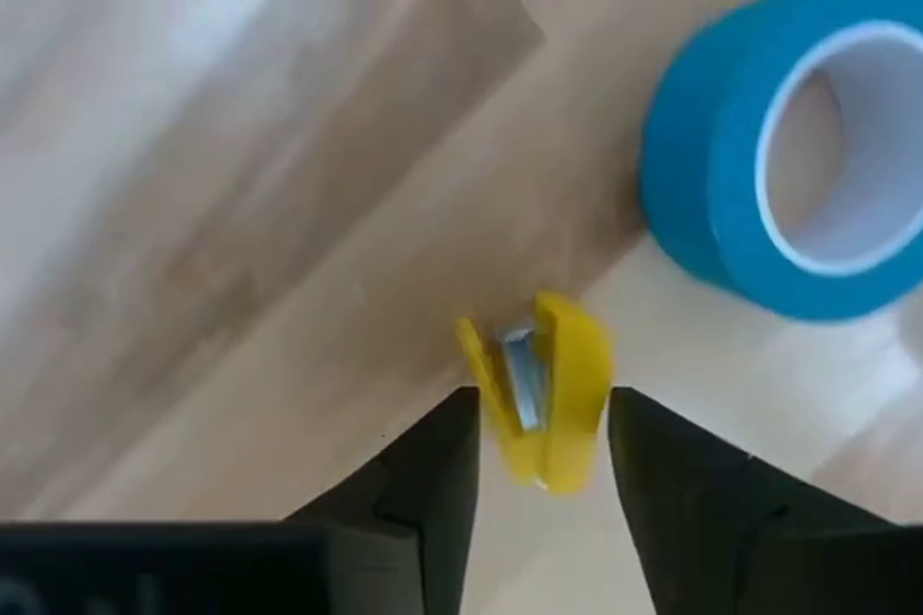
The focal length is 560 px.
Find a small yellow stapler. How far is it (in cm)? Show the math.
Pixel: (540, 368)
Opposite edges: (530, 330), (583, 485)
Size in pixels = sqrt((583 - 530)^2 + (485 - 330)^2) = 164 px
Physical size ≈ 3.1 cm
Depth = focal length * physical size / size in pixels = 560 * 3.1 / 164 = 10.6 cm
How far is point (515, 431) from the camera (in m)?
0.105
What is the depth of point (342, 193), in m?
0.100
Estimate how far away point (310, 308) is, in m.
0.105
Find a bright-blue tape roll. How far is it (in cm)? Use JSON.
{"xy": [906, 53], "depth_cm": 9.3}
